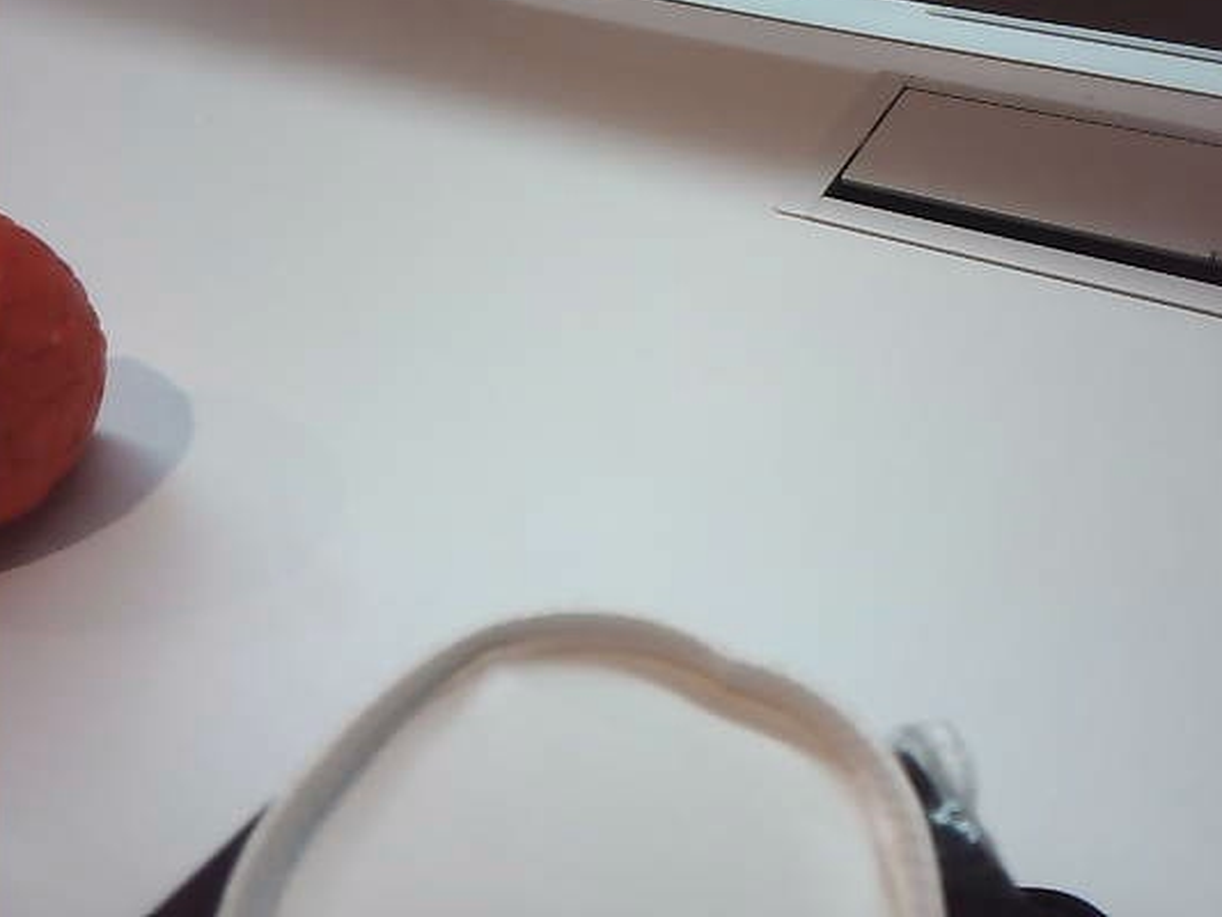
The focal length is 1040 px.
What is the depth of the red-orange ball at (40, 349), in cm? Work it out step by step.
Actual span ≈ 5.4 cm
Edges: (40, 241), (40, 500)
Span in pixels = 500 - 241 = 259 px
Depth = focal length · actual span / span in pixels = 1040 · 5.4 / 259 = 21.7 cm
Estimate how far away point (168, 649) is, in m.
0.208
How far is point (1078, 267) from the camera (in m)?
0.316
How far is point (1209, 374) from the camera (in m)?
0.277
